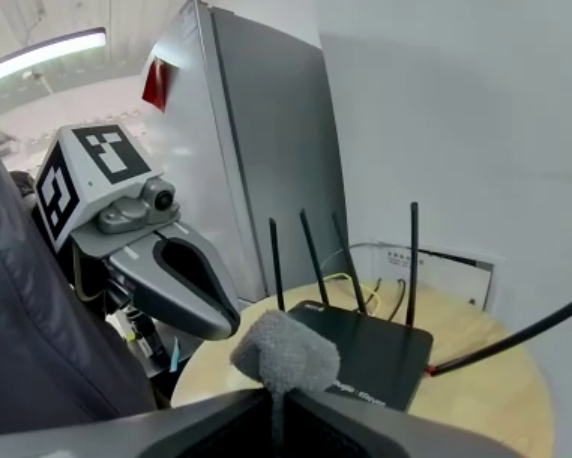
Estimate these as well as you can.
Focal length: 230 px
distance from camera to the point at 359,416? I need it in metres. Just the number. 0.062
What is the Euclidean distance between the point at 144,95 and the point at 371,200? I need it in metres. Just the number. 0.759
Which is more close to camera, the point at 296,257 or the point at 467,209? point at 467,209
